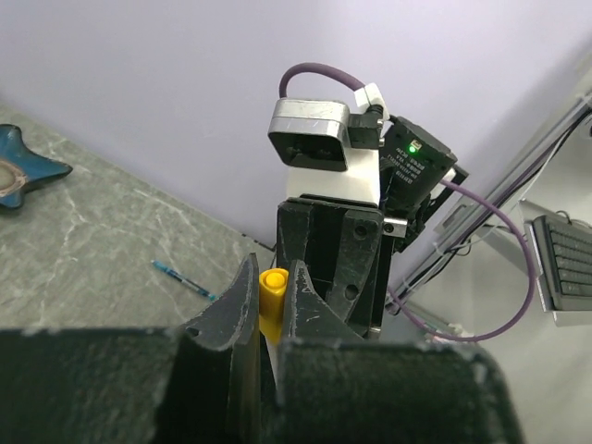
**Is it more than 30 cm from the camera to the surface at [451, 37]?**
yes

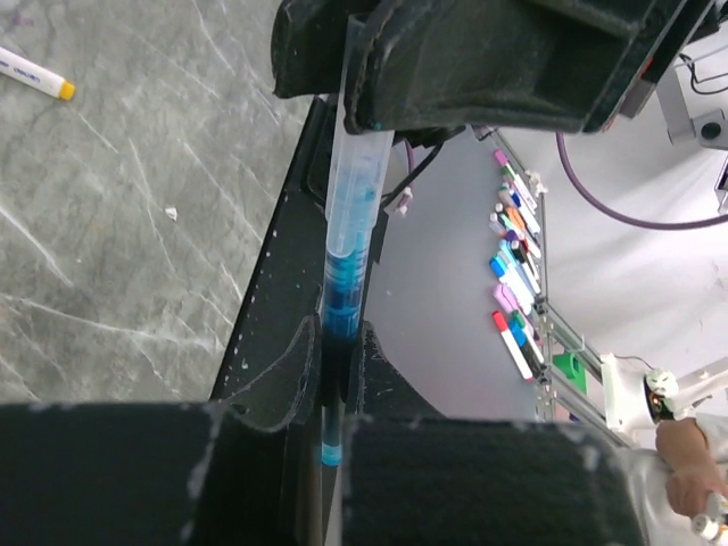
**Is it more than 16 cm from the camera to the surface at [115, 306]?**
yes

